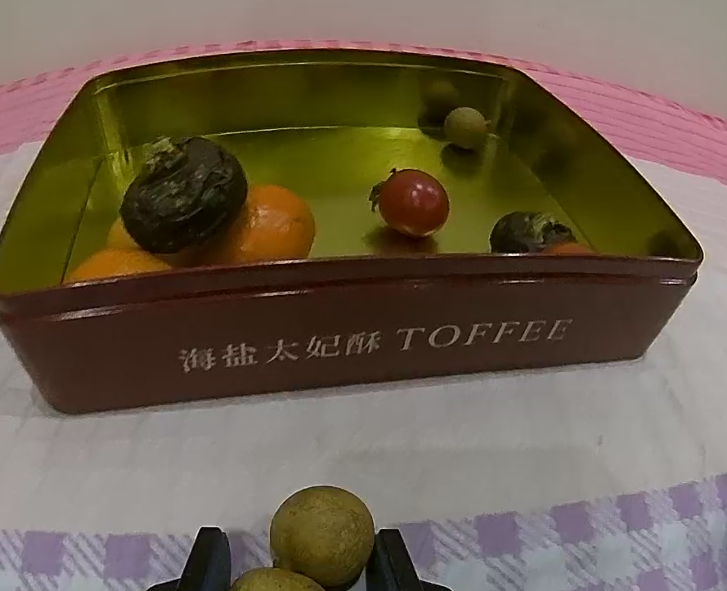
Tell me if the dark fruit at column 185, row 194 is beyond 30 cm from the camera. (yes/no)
No.
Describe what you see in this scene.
An open tin with a dark red outside and a shiny gold inside sits on a light cloth with a purple checked border, with pink fabric behind it. Inside are orange fruits, dark wrinkled mangosteen-like fruits, a small red tomato and a small round brown fruit. In front of the tin, two round brown fruits are by the dark gripper fingers at the bottom of the view.
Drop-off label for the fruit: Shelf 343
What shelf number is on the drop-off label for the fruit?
The drop-off label says shelf 343.
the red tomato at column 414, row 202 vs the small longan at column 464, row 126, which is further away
The small longan.
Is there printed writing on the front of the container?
Yes, the front has Chinese characters and an English word printed on it.
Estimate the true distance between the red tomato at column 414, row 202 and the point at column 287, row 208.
6.0 cm.
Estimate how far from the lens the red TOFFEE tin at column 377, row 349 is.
14.6 cm.
